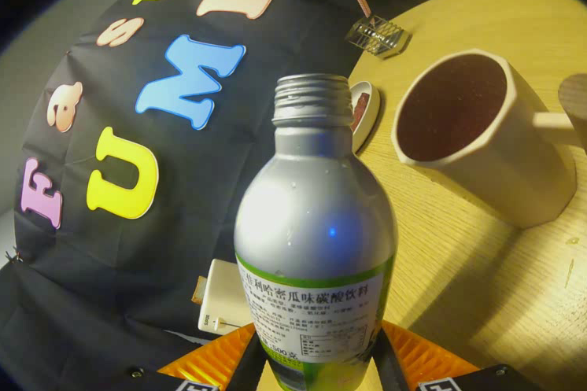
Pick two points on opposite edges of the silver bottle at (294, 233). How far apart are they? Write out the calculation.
True size ≈ 5.7 cm
Endpoints: (235, 221), (395, 254)
Size in pixels = √((395 - 235)² + (254 - 221)²) = 163 px
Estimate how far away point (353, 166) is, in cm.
8.5
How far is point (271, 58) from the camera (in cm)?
63.8
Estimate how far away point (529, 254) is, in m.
0.141
